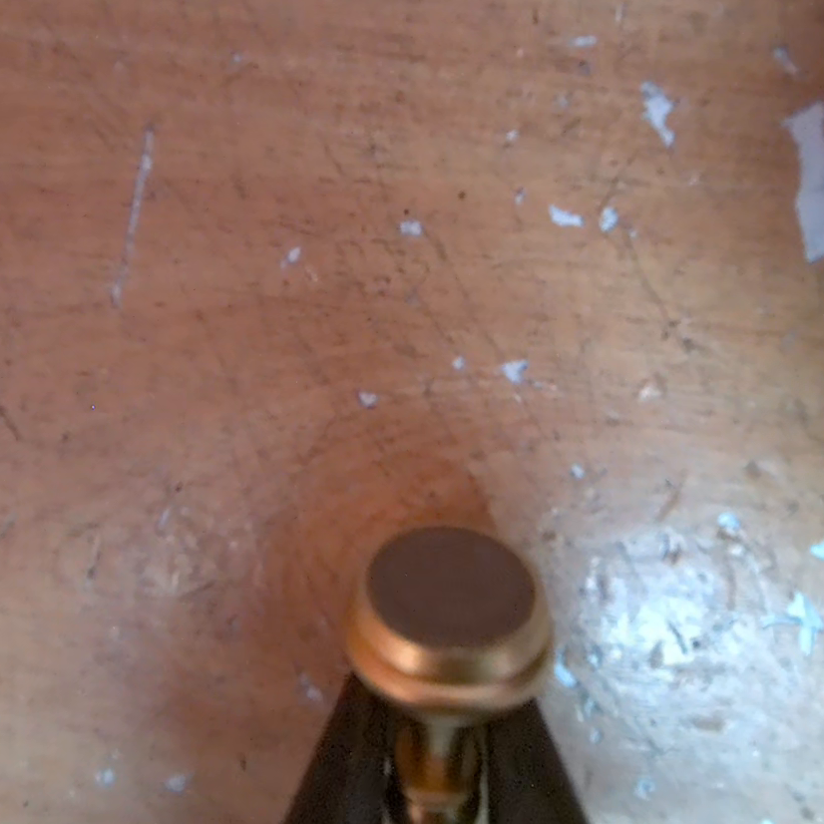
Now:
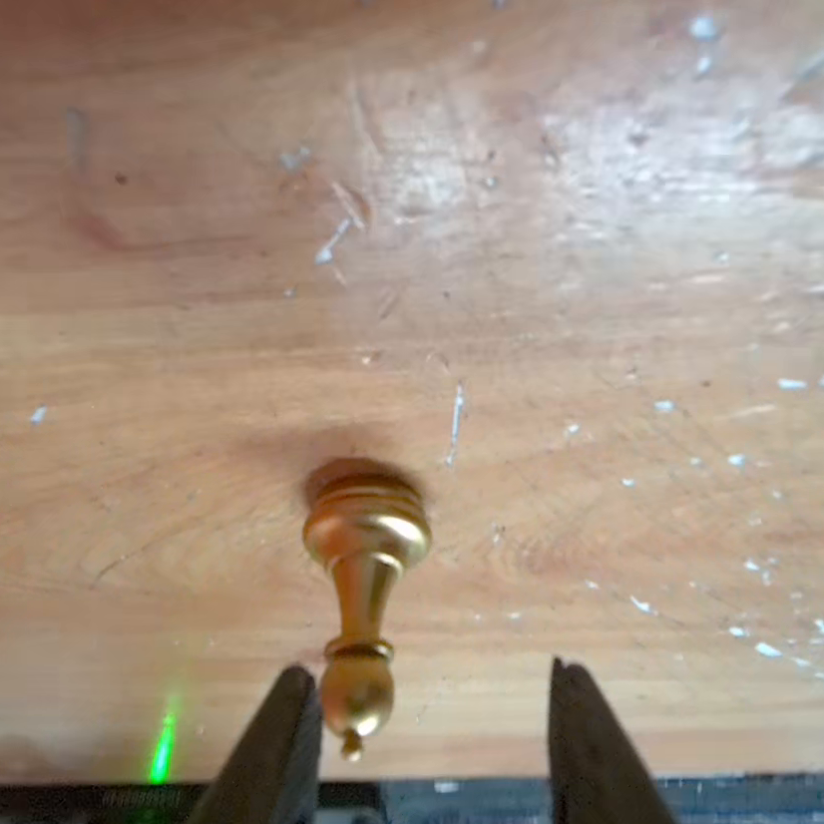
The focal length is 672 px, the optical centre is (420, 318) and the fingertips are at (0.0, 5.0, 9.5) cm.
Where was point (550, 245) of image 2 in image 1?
out of view
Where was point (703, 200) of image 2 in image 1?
out of view
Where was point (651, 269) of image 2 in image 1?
out of view
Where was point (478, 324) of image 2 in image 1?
[186, 23]
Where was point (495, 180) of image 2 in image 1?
out of view
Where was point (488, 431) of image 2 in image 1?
[178, 236]
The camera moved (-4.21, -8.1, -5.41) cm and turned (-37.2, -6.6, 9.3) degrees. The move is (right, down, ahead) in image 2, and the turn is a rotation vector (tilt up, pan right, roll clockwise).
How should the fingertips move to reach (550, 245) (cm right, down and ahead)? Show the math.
Match in image 1: out of view, so can't triangulate
Depth by eye ≈ 9.8 cm
Right of the camera = (x - centre x) * depth / focal length = (550 - 420) * 9.8 / 672 = 1.9 cm
Down from the camera = (y - centre y) * depth / focal length = (245 - 318) * 9.8 / 672 = -1.1 cm
Offset = (right, down, depth) - fingertips = (1.9, -1.1, 9.8) - (0.0, 5.0, 9.5) = (1.9, -6.1, 0.3) cm
Between the fingers? no
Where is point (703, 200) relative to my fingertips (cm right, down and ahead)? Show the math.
Match in image 1: out of view, so can't triangulate
Depth by eye ≈ 9.3 cm
Right of the camera = (x - centre x) * depth / focal length = (703 - 420) * 9.3 / 672 = 3.9 cm
Down from the camera = (y - centre y) * depth / focal length = (200 - 318) * 9.3 / 672 = -1.6 cm
Offset = (right, down, depth) - fingertips = (3.9, -1.6, 9.3) - (0.0, 5.0, 9.5) = (3.9, -6.6, -0.2) cm
Between the fingers? no
